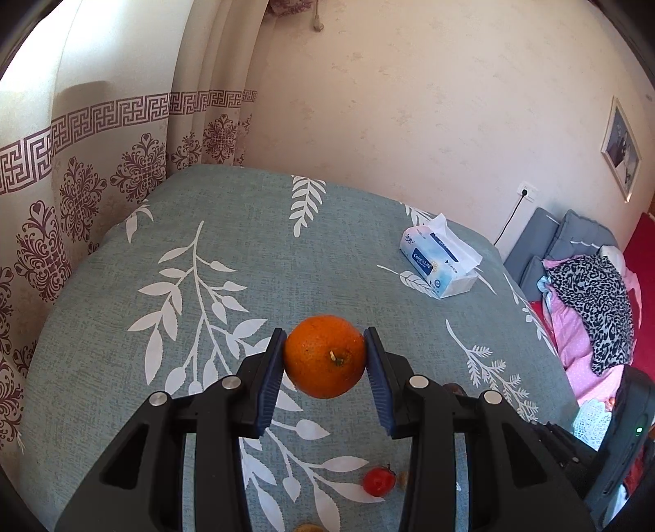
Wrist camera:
Say which is nearer to the lens: the spot at x=136, y=315 or the spot at x=125, y=191.
The spot at x=136, y=315
Is the spot at x=462, y=180 nearer to the camera than the spot at x=249, y=136, or the other way round?
The spot at x=249, y=136
What's the distance from my viewpoint to the spot at x=372, y=127?
944 millimetres
Does the spot at x=256, y=390 or the spot at x=365, y=401 sit farther from the camera?
The spot at x=365, y=401
Between the spot at x=125, y=191 and the spot at x=249, y=136, how far is it?
744 millimetres
Distance from the spot at x=462, y=180 to the spot at x=365, y=401?
1245 millimetres
